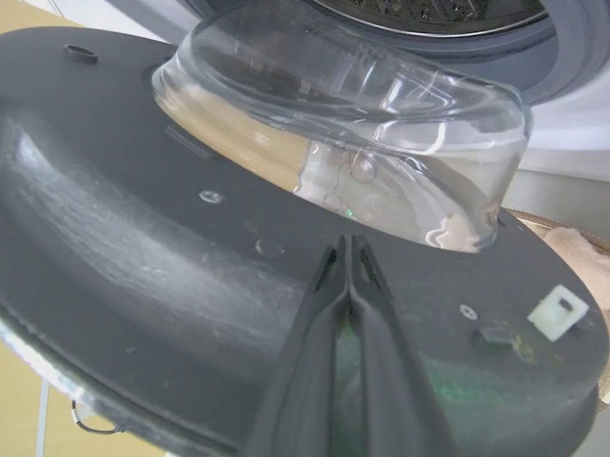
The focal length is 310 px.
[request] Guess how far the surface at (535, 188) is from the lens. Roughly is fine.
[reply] 54 cm
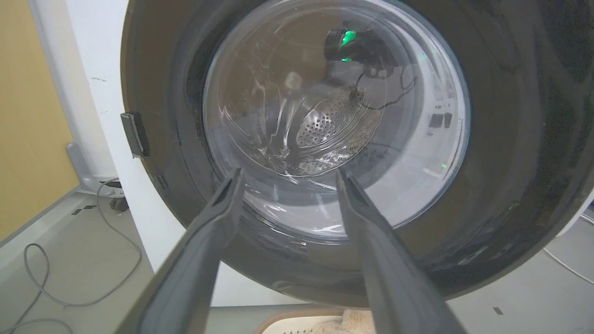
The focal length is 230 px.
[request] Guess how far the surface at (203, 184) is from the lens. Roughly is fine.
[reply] 34 cm
